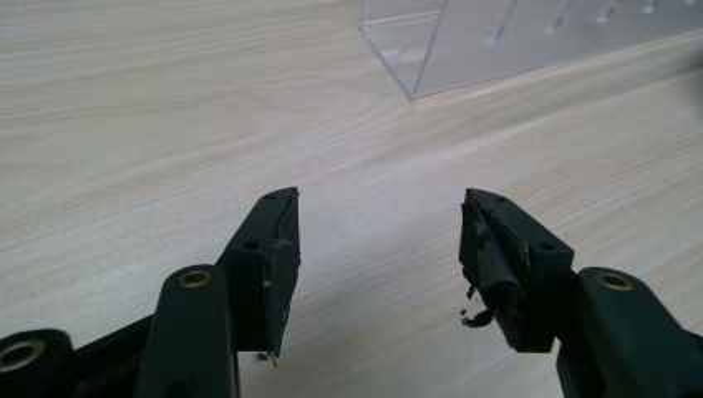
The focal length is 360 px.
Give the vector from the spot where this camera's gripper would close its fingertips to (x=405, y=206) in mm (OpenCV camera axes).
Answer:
(14, -4, 42)

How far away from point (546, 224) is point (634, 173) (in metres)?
0.07

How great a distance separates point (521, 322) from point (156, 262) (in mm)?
121

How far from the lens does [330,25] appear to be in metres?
0.22

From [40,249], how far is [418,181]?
14.9 centimetres

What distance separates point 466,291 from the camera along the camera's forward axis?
0.14 m

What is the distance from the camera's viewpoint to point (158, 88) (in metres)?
0.18

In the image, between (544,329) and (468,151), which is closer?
(544,329)

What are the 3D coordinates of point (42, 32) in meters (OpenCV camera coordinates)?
(-0.162, -0.088, 0.187)

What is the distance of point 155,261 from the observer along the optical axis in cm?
13.2

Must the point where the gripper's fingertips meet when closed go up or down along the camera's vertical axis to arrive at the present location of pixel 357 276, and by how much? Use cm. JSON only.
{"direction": "down", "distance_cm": 2.2}

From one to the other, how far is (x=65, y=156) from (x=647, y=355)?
0.640 feet

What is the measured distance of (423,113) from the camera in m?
0.19

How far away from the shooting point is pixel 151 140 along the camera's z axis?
0.16 m

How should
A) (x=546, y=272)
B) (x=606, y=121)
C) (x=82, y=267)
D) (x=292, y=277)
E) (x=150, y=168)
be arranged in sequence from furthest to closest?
(x=606, y=121), (x=150, y=168), (x=82, y=267), (x=292, y=277), (x=546, y=272)

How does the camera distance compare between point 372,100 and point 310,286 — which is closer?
point 310,286

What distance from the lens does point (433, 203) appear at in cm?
15.8

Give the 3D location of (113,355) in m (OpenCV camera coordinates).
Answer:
(-0.042, 0.028, 0.063)

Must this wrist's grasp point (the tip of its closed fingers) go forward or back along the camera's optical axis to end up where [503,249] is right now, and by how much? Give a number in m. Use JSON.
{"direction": "back", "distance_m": 0.030}

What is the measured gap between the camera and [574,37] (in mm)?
201

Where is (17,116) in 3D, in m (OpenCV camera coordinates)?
(-0.148, -0.036, 0.158)

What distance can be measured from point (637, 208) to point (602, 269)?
131 mm

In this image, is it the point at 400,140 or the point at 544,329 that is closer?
the point at 544,329

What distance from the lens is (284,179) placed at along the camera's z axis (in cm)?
15.6

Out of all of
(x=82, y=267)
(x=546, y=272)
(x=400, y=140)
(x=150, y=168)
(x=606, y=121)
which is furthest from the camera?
(x=606, y=121)

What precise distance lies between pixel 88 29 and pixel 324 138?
145mm

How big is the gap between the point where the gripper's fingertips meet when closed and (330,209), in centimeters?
4.2
